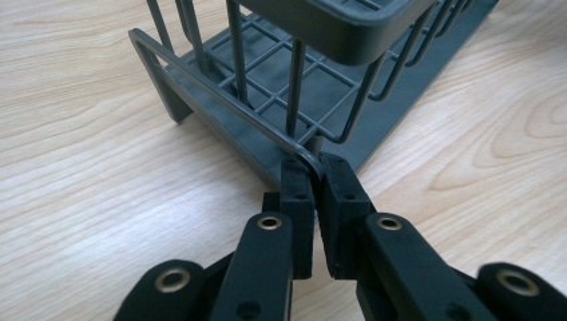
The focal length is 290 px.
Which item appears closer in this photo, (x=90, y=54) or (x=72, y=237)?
(x=72, y=237)

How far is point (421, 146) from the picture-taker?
0.522 feet

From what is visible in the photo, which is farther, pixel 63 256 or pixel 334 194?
pixel 63 256

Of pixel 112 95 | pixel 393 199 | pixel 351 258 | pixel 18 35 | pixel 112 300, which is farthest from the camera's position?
pixel 18 35

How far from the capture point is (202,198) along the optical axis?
0.14 meters

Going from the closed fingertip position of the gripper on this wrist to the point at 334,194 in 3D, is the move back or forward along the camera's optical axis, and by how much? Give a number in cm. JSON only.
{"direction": "back", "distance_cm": 3.7}

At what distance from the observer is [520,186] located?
14.9 cm

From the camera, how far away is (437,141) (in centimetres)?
16.1

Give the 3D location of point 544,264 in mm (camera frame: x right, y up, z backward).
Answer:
(119, -47, -131)

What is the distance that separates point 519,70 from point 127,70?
0.835 ft

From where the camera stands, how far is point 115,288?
4.67 inches

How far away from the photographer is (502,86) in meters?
0.18

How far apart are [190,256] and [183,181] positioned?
0.04 meters

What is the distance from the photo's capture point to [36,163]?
14.4 centimetres

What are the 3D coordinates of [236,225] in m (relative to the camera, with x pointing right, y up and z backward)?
(-0.022, -0.030, -0.134)

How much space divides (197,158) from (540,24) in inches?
10.60

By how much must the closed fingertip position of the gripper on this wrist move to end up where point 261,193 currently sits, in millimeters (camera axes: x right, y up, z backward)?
(-20, -8, -29)

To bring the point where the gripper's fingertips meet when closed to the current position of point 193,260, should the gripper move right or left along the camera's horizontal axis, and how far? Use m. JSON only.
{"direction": "left", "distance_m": 0.049}

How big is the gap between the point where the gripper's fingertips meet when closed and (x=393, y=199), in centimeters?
5.5

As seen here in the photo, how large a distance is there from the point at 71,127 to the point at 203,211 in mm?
89

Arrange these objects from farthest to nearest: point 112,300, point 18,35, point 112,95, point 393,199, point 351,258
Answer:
point 18,35, point 112,95, point 393,199, point 112,300, point 351,258

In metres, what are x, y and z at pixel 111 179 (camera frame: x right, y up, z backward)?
(-0.085, -0.009, -0.142)

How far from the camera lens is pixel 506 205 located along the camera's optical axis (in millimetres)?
144

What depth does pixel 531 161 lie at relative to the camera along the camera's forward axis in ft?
0.52

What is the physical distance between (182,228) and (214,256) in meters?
0.02

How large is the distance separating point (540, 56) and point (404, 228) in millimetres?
220

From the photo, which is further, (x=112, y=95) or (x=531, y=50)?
(x=531, y=50)
